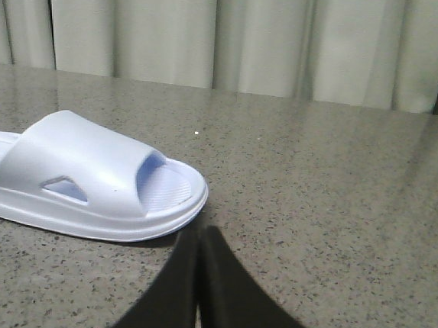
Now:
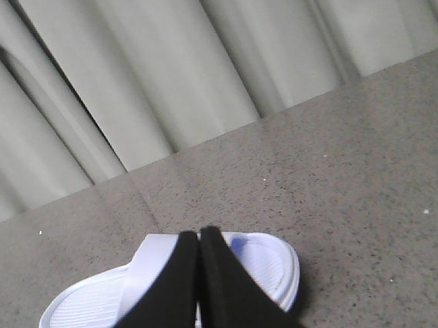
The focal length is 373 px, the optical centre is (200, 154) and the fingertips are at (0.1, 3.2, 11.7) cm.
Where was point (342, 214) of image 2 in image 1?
[256, 184]
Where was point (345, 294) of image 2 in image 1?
[234, 239]
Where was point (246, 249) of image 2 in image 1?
[158, 171]
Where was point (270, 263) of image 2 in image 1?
[179, 187]
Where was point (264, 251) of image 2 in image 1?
[177, 178]
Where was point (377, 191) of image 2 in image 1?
[292, 180]
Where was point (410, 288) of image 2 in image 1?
[292, 255]
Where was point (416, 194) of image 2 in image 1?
[324, 195]
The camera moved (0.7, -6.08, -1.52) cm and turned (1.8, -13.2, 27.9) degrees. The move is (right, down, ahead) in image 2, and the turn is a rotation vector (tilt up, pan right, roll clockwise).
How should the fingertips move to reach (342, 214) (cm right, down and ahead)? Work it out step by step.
In image 1: (256, 184)
Lens distortion: small
Corrected for the turn = (256, 184) rotated by (-1.8, 13.2, -27.9) degrees = (357, 144)
Disparity in y = 144 − 214 = -70 px
Pixels from centre = 144 − 154 = -10 px
Depth = (focal length × move down − pixels from centre × move ahead) / disparity = (373 × (-6.08) − (-10) × (-1.52)) / (-70) = (-2267.84 − 15.2) / (-70) = -2283.04 / (-70) = 32.6 cm
Right of the camera = (x − centre x) × depth / focal length = (342 − 200) × 32.6 / 373 = 12.4 cm
Down from the camera = (y − centre y) × depth / focal length = (214 − 154) × 32.6 / 373 = 5.2 cm
From the fingertips = (right, down, depth) − fingertips = (12.4, 5.2, 32.6) − (0.1, 3.2, 11.7) = (12.3, 2.0, 20.9) cm
Between the fingers? no
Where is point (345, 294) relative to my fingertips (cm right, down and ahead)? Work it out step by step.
In image 1: (234, 239)
Lens distortion: small
Corrected for the turn = (234, 239) rotated by (-1.8, 13.2, -27.9) degrees = (364, 207)
Disparity in y = 207 − 294 = -87 px
Pixels from centre = 207 − 154 = 53 px
Depth = (focal length × move down − pixels from centre × move ahead) / disparity = (373 × (-6.08) − 53 × (-1.52)) / (-87) = (-2267.84 − (-80.56)) / (-87) = -2187.28 / (-87) = 25.1 cm
Right of the camera ≈ 9.7 cm
Down from the camera ≈ 9.3 cm
From the fingertips = (right, down, depth) − fingertips = (9.7, 9.3, 25.1) − (0.1, 3.2, 11.7) = (9.6, 6.1, 13.4) cm
Between the fingers? no
